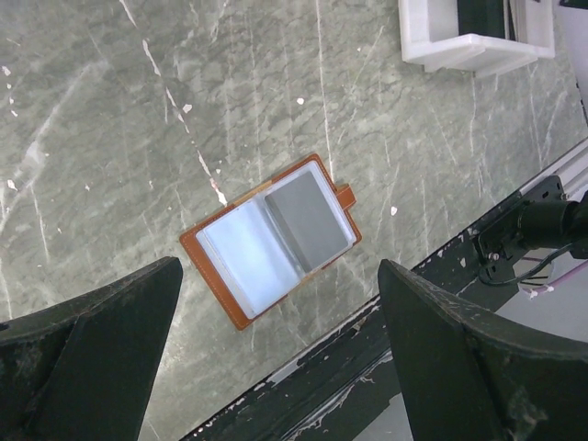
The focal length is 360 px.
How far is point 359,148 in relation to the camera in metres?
0.39

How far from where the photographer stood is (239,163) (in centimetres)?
33.3

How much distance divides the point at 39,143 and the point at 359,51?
31.7 centimetres

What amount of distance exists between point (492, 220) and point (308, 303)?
28.6cm

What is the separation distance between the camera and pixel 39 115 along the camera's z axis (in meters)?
0.27

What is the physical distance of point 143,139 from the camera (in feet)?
0.98

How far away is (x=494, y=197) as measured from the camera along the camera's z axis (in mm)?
483

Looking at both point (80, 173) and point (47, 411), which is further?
point (80, 173)

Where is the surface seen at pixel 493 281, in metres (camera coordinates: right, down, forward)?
(0.263, 0.077, 0.468)

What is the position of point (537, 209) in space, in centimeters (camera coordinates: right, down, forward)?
(32.0, -1.8, 46.5)

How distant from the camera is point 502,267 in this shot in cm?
47.4

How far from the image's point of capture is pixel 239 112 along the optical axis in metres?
0.33

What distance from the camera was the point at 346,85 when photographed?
383 millimetres

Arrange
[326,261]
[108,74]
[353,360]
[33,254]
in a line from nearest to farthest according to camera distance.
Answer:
[33,254] → [108,74] → [326,261] → [353,360]

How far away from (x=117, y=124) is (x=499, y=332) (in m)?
0.30

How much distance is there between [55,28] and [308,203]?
24.7 centimetres

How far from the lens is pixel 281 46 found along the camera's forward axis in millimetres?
352

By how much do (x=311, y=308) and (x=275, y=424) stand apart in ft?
0.38

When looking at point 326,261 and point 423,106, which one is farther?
point 423,106

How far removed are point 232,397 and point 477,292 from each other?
1.080ft

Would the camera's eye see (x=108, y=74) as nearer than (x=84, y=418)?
No

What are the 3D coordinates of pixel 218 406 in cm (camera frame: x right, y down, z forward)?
(-6.8, 16.7, 32.5)

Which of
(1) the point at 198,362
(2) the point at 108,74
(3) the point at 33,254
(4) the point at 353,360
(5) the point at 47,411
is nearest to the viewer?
(5) the point at 47,411
